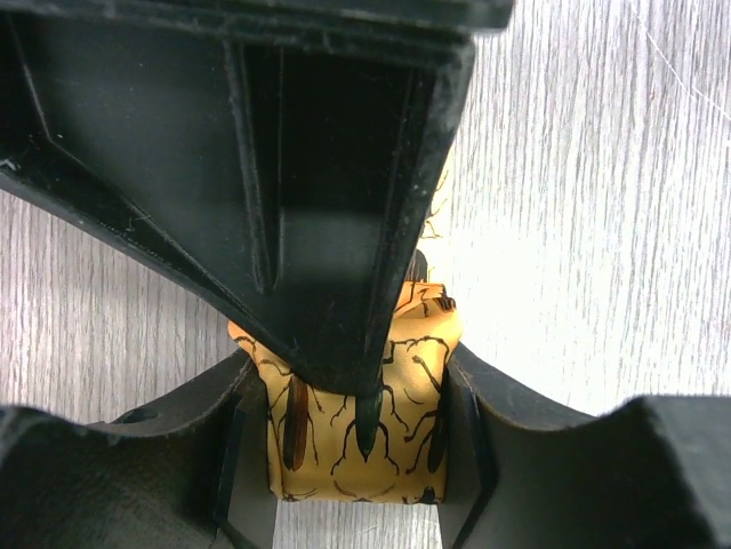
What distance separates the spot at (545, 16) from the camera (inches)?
The camera is 5.9 inches from the spot at (545, 16).
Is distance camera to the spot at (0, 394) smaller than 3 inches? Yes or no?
No
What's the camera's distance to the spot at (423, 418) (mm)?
Approximately 103 millimetres.
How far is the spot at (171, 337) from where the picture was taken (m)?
0.151 metres or so.
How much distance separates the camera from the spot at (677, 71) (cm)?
Somewhere near 15.2 centimetres.
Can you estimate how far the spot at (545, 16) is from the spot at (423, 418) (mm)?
I'd say 138 millimetres.
